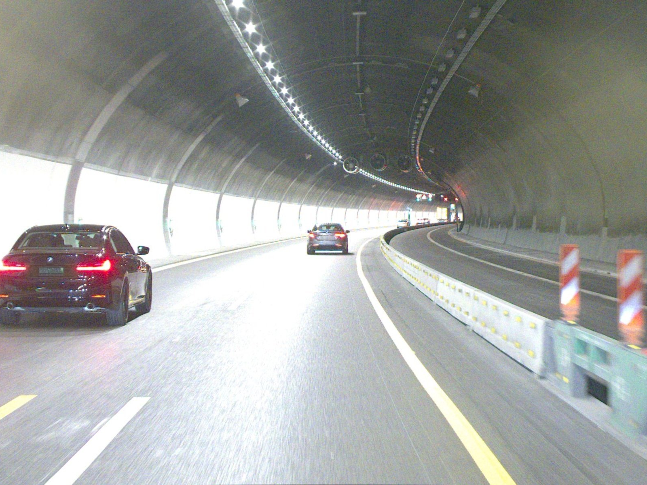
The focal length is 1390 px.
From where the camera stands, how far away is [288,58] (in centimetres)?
5178

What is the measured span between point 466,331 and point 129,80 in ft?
63.6

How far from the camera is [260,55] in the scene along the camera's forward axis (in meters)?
47.0

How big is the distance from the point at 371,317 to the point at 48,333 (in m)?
5.56

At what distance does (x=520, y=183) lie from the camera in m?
78.0

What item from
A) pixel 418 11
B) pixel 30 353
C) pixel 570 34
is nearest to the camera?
pixel 30 353

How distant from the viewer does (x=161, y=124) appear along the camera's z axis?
45793mm

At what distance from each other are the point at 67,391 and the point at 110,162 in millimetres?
29681

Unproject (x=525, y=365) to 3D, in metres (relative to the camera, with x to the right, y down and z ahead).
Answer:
(2.15, 1.31, 14.76)

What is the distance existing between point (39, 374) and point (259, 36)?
1220 inches

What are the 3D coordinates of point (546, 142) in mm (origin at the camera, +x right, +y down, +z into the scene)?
(9481, -4225, 59042)

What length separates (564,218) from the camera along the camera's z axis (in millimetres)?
62002

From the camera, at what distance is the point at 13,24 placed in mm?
24707

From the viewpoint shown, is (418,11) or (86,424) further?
(418,11)

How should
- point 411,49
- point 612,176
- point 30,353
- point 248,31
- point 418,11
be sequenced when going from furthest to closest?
point 411,49, point 612,176, point 418,11, point 248,31, point 30,353

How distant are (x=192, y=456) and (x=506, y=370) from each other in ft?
19.3

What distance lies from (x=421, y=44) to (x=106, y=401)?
4102 centimetres

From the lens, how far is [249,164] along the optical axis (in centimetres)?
7875

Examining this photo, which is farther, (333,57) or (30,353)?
(333,57)

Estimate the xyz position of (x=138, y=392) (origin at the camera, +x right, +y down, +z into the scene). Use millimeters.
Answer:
(-1638, 1324, 12300)

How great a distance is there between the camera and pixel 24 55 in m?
26.8

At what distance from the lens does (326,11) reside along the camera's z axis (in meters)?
43.2

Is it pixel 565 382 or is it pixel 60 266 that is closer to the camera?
pixel 565 382
